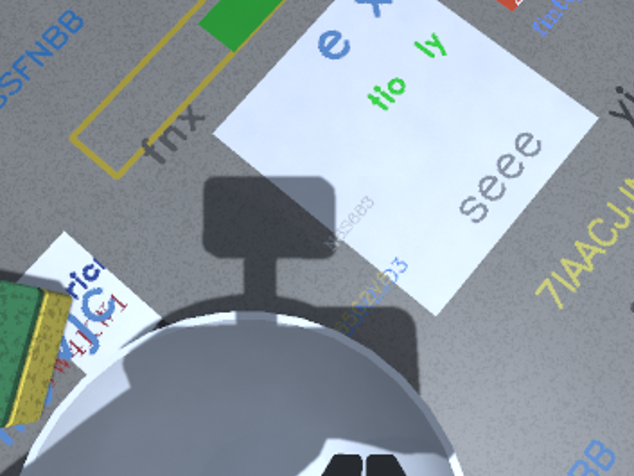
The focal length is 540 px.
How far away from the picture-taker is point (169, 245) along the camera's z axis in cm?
27.9

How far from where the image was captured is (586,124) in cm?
27.2

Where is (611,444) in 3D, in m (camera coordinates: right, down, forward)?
(0.136, 0.095, 0.235)

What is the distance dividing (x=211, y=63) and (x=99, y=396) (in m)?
0.178

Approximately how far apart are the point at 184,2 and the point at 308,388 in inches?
8.54

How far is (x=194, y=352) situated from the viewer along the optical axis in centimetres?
22.8

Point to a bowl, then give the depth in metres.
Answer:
(209, 469), 0.248 metres

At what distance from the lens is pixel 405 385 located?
0.197 meters

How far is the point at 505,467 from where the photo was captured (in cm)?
23.8

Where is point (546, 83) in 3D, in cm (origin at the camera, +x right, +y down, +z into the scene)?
(11.9, -8.0, 27.9)

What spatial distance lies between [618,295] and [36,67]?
322 millimetres

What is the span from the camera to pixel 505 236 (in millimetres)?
263

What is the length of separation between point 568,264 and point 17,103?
29.6cm

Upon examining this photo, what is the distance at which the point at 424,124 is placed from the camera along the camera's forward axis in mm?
280

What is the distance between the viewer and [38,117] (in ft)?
0.992
